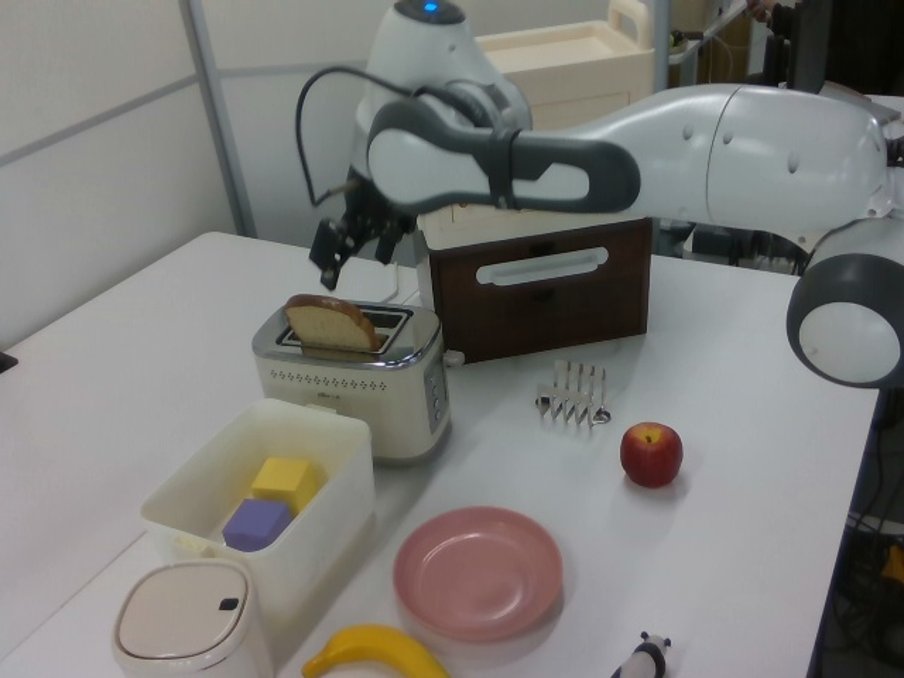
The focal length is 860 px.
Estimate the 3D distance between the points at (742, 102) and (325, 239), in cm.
47.5
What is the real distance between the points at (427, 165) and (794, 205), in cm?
29.7
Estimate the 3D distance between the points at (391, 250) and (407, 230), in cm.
3.1
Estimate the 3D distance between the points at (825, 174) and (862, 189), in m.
0.032
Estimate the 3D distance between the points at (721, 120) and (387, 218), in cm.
40.9
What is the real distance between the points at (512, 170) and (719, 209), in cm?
16.7
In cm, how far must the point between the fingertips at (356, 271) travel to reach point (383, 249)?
4.6
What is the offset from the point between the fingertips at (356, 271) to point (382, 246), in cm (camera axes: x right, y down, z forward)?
3.0, -3.3, 1.4
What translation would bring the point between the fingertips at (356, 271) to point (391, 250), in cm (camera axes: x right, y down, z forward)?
4.3, -2.7, 0.6
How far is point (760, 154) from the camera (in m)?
0.629
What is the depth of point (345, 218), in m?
0.964
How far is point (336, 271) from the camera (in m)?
0.999
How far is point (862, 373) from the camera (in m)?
0.607
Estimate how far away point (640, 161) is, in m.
0.669
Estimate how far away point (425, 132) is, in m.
0.734
